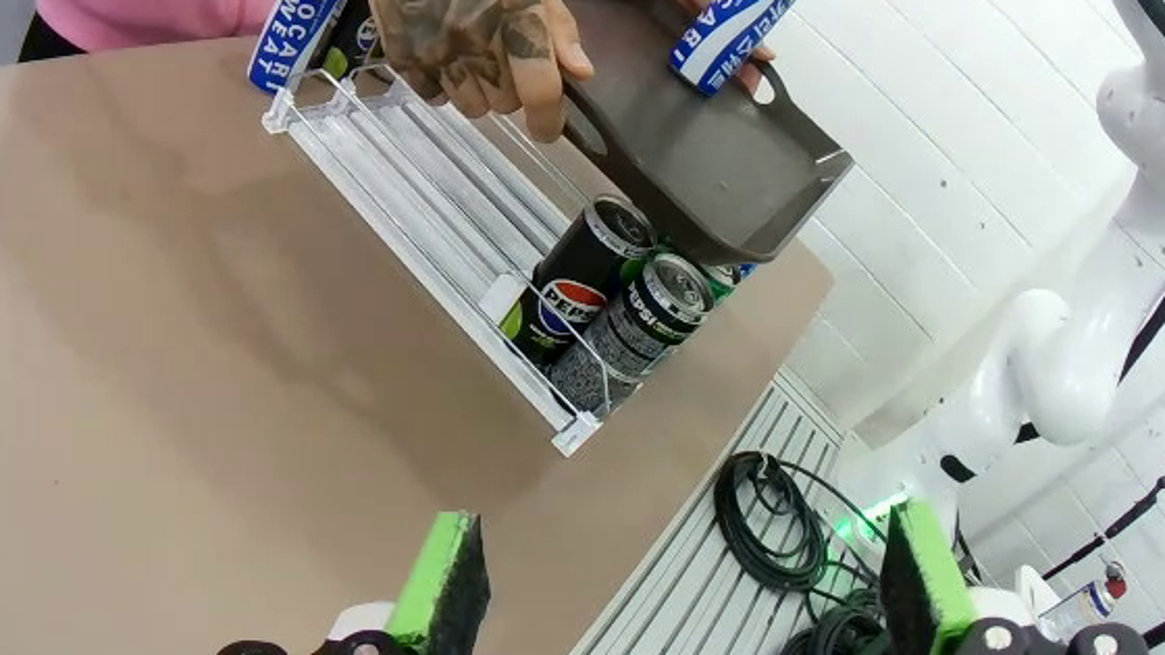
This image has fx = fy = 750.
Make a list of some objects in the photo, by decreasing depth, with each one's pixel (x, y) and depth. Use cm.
- white wire rack: [471, 221]; 66.0 cm
- black Pepsi can: [610, 240]; 49.9 cm
- gray patterned can: [670, 298]; 49.0 cm

